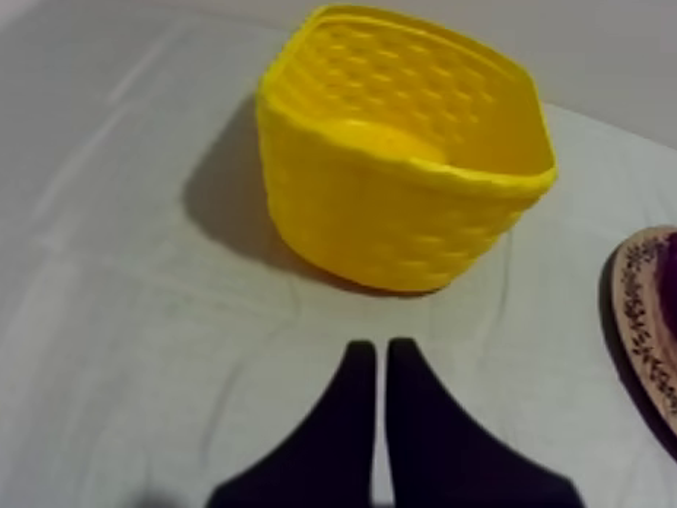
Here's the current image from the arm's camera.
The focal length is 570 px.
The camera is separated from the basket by 31.0 cm.
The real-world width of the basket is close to 17.5 cm.
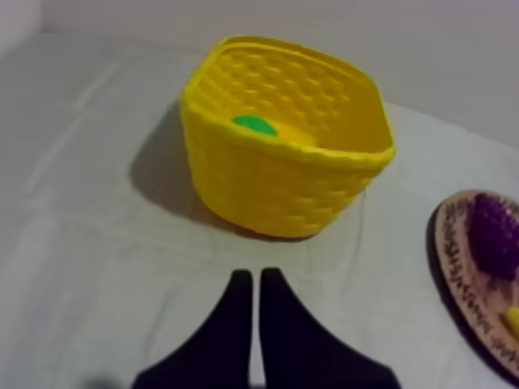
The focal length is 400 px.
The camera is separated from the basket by 32.1 cm.
